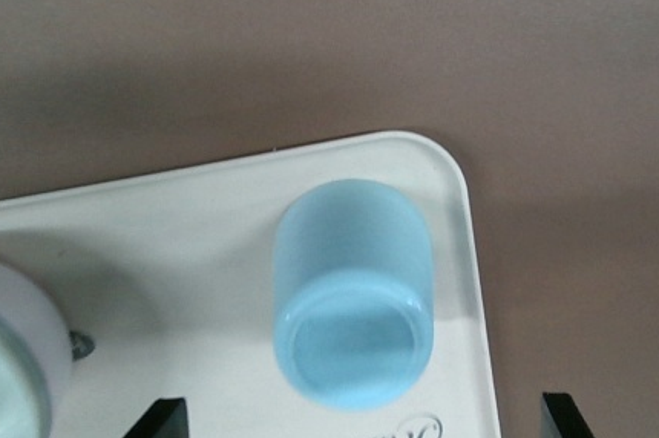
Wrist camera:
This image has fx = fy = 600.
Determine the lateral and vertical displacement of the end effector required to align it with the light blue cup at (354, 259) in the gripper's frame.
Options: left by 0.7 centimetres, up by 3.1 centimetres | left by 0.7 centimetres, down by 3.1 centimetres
left by 0.7 centimetres, up by 3.1 centimetres
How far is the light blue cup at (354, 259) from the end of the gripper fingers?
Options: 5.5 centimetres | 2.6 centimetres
5.5 centimetres
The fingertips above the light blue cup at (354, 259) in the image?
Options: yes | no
no
